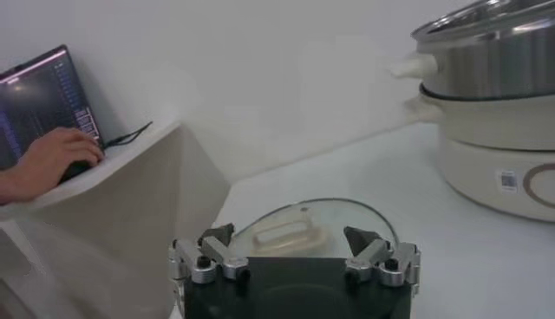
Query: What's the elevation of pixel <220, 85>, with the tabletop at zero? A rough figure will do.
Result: 23 cm.
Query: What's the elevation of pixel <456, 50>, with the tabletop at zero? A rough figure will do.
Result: 20 cm.
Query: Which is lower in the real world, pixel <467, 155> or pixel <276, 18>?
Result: Pixel <467, 155>.
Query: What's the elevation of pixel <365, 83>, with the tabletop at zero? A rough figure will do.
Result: 12 cm.
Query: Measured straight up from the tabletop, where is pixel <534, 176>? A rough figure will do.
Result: 7 cm.
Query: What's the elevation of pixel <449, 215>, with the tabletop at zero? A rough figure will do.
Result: 0 cm.
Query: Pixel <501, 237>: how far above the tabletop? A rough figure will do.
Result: 0 cm.
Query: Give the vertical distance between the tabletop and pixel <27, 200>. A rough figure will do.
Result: 20 cm.
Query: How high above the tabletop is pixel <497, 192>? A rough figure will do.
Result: 4 cm.
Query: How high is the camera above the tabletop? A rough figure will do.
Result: 27 cm.
